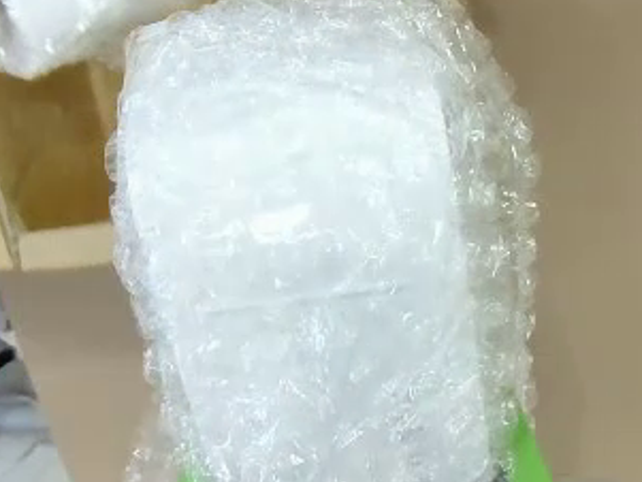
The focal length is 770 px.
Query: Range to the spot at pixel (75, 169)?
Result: 0.338 metres
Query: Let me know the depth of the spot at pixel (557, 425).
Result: 0.343 metres
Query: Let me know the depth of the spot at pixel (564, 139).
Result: 0.303 metres
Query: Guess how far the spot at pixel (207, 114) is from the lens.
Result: 0.102 metres
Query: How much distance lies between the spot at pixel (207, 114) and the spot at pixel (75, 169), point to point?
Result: 0.255 metres
